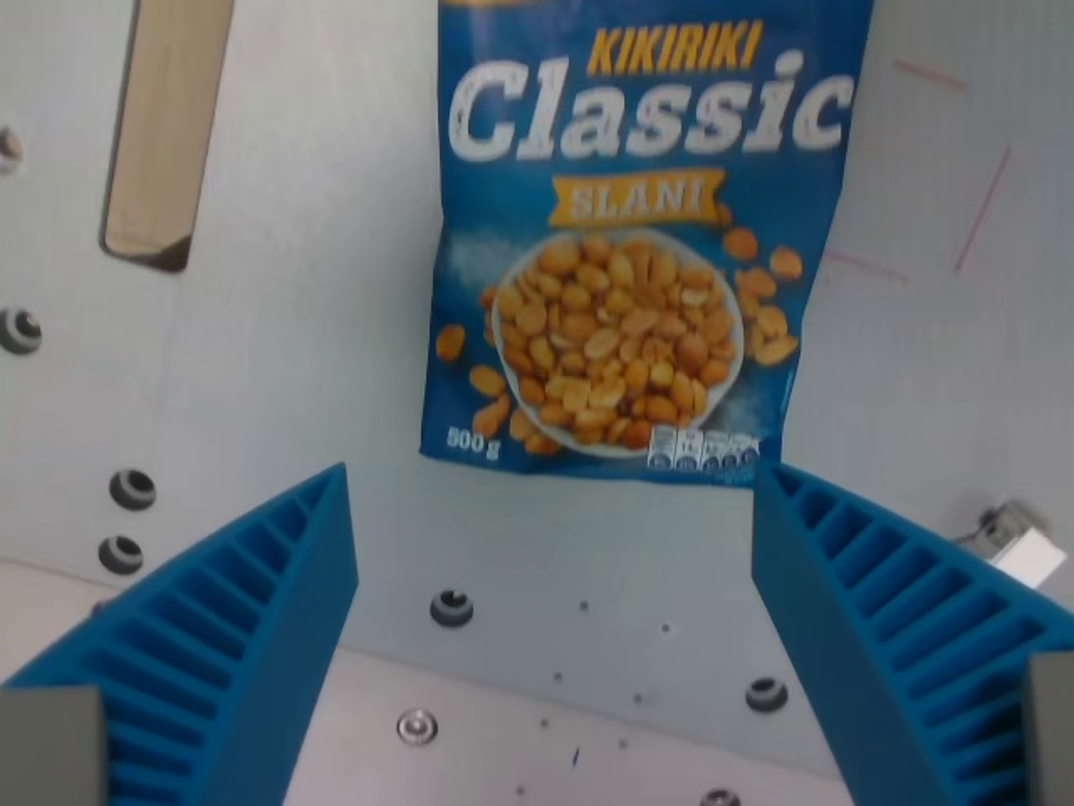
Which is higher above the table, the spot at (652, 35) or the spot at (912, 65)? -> spot at (652, 35)
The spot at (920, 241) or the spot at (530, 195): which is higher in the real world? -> spot at (530, 195)
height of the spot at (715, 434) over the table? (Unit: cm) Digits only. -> 3
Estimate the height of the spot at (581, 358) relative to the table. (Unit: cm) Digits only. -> 3
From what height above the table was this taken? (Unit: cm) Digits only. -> 37
